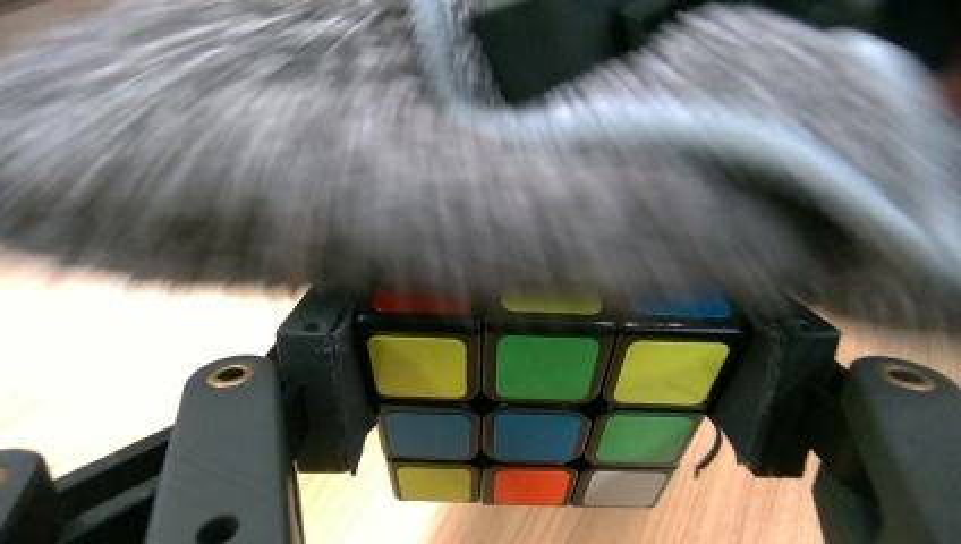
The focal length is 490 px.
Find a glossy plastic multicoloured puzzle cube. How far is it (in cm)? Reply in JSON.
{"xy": [542, 391], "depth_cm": 8.6}
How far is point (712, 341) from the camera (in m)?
0.078
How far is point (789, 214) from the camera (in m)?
0.080
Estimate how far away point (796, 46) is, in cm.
8.0
